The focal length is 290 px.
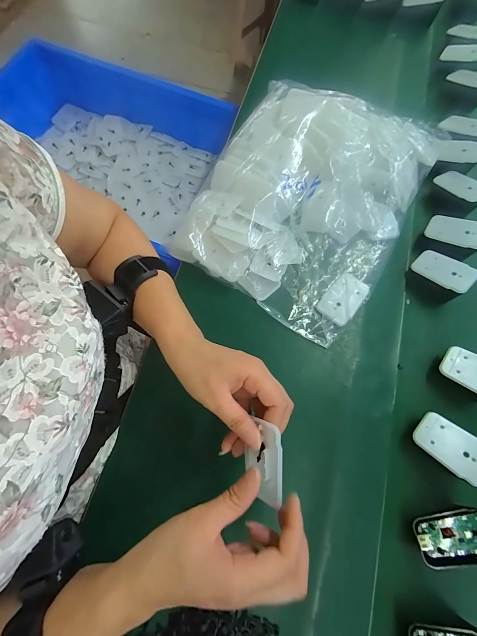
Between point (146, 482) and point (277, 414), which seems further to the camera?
point (146, 482)

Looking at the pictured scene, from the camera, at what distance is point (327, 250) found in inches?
15.83

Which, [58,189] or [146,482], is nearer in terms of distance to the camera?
[58,189]

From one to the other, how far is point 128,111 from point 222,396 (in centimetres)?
80.8

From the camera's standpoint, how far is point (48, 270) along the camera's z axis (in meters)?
0.202

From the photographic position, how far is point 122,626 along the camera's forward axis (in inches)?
8.02

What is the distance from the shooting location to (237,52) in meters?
1.404

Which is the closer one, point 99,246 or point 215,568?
point 215,568

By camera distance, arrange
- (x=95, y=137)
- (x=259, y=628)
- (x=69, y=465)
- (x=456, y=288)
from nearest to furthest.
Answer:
(x=69, y=465) < (x=259, y=628) < (x=456, y=288) < (x=95, y=137)

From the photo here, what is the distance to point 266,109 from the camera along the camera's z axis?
413mm

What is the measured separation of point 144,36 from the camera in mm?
1550

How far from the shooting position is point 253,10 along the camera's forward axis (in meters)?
1.324

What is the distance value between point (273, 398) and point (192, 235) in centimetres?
22.9

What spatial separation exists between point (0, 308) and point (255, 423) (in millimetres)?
200

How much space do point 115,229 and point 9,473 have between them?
0.766 feet

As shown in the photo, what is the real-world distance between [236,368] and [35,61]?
894mm

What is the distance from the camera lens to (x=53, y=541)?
231mm

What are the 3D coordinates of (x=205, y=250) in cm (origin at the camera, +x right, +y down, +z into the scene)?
(-4.3, -8.7, 37.8)

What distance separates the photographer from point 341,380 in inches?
13.66

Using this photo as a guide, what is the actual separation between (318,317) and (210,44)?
1.820m

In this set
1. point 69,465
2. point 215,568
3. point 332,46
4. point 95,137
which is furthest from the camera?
point 95,137

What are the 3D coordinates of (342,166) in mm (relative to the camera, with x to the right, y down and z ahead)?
(127, -186, 361)

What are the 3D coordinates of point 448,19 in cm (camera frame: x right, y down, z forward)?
(37.2, -52.8, 52.0)
